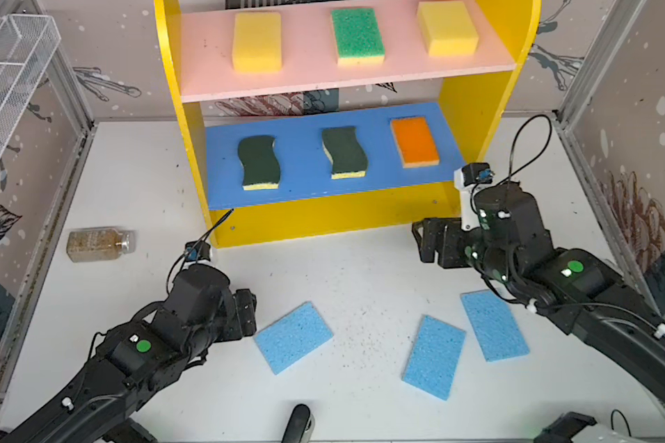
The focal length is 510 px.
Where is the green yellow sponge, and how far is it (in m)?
(358, 43), 0.739 m
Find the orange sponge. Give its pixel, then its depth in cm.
(417, 147), 96.7 cm
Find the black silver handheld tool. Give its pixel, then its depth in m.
(296, 437), 0.745 m
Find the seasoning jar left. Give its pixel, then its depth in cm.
(92, 244), 96.1 cm
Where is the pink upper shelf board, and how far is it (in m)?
(307, 49), 0.758 m
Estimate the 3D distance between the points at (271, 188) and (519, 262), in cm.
45.7
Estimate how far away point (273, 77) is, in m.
0.719
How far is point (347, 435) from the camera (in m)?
0.791
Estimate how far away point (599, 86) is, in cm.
115.8
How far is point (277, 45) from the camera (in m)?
0.732
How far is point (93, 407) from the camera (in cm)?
50.5
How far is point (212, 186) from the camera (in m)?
0.944
